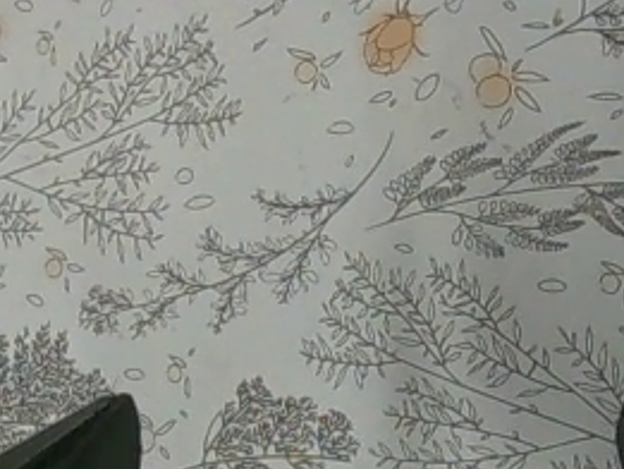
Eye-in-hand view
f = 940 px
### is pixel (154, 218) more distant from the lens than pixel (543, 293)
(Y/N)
Y

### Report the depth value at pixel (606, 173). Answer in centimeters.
About 26.3 centimetres

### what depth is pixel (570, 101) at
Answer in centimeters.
About 27.1 centimetres

